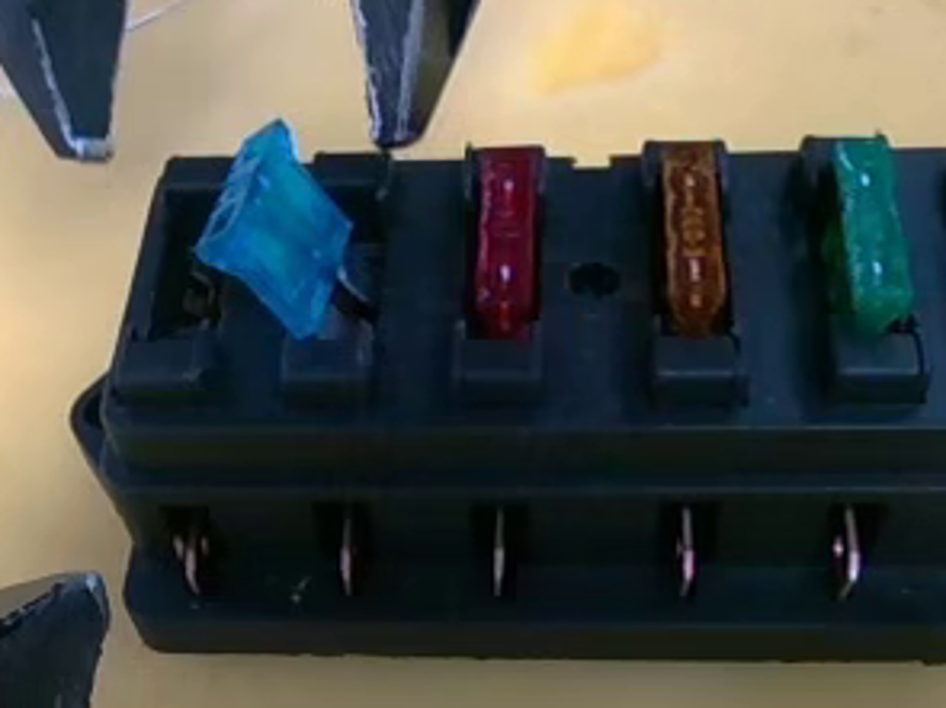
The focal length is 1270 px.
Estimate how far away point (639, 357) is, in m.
0.121
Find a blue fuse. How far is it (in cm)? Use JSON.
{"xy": [274, 232], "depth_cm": 11.9}
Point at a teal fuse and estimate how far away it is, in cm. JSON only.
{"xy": [867, 232], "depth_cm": 12.0}
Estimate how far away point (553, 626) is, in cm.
12.9
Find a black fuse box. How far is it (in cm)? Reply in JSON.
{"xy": [610, 478], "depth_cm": 12.1}
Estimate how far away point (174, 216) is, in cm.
13.0
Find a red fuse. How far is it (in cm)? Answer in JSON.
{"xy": [511, 174], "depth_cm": 12.8}
